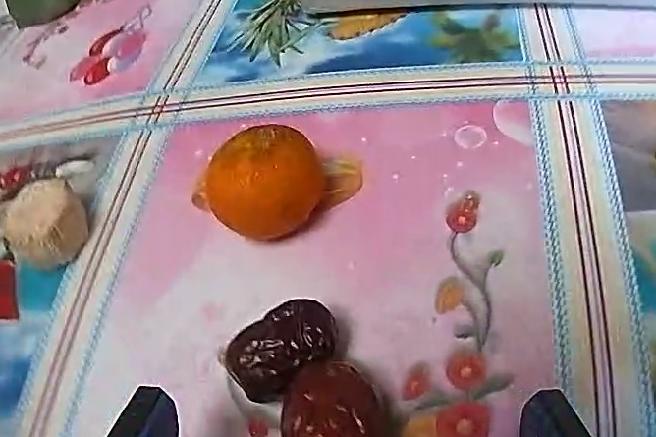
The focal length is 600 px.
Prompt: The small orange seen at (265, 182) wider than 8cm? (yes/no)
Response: no

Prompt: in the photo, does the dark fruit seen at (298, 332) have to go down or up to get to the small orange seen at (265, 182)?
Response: up

